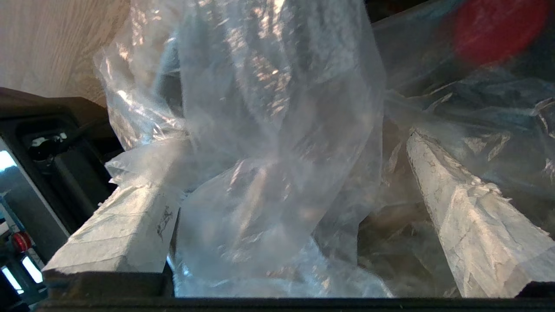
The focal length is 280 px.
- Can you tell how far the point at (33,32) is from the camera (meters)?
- 0.623 m.
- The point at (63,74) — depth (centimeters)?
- 62.0 cm.
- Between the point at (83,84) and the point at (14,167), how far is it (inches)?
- 14.2 in.
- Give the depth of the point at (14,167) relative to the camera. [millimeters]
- 311 mm.
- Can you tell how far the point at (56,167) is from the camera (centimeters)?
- 32.6 cm.
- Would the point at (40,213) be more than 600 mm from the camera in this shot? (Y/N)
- N.
